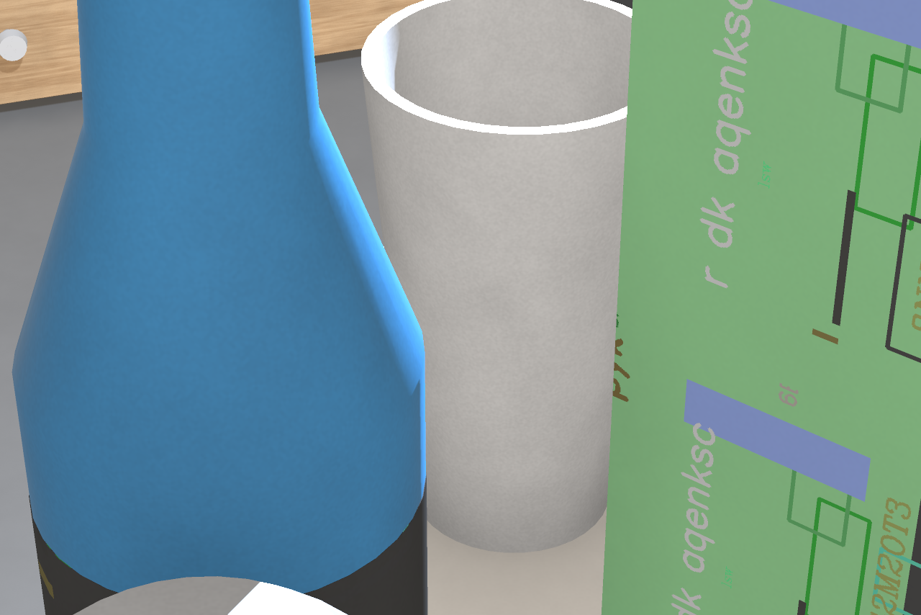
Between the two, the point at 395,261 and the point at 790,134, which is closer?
the point at 790,134

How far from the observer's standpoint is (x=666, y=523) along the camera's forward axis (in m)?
0.321

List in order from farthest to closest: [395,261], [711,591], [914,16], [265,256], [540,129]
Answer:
[395,261], [540,129], [711,591], [265,256], [914,16]

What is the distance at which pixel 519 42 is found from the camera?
0.475 meters

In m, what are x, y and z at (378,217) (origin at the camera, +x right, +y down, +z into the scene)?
(-0.068, -0.074, 1.785)

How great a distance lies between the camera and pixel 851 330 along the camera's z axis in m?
0.282

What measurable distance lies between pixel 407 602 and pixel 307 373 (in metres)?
0.051

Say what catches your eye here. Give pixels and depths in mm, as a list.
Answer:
- cup (506, 250): 436 mm

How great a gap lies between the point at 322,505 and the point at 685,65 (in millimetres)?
79

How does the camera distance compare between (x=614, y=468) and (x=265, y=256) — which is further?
(x=614, y=468)

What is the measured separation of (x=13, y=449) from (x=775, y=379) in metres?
1.286

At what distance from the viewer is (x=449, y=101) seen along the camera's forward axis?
0.477 m

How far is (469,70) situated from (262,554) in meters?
0.198

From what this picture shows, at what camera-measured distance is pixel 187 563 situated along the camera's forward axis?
300mm

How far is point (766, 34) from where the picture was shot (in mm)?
270

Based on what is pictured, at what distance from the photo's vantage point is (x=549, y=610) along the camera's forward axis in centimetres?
47.4

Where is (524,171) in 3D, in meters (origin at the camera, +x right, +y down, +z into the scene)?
(0.013, -0.027, 0.423)

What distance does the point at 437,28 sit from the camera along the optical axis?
46.8cm
